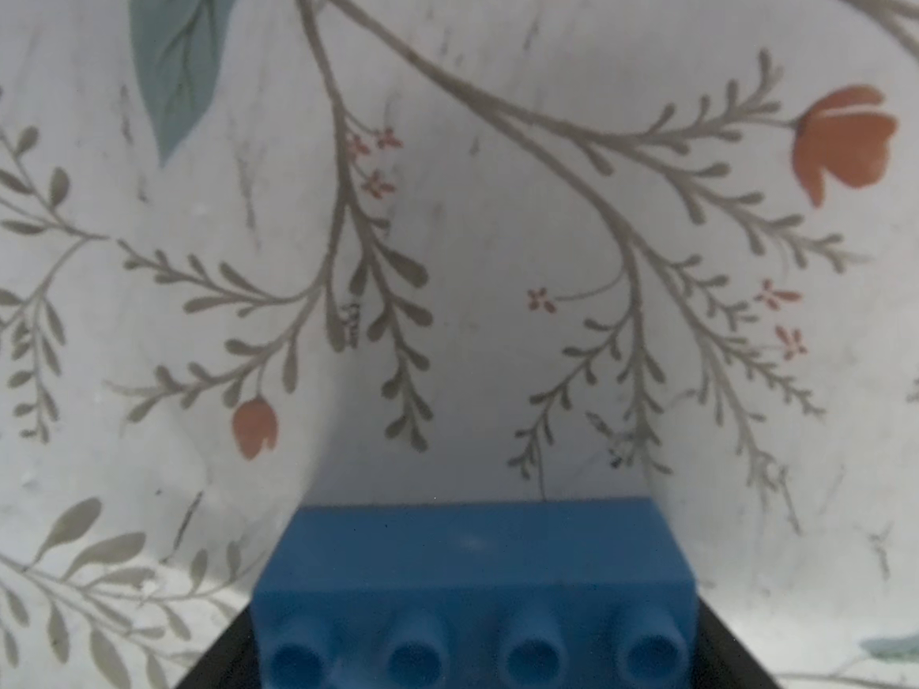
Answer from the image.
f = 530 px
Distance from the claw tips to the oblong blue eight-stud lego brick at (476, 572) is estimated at 2cm.
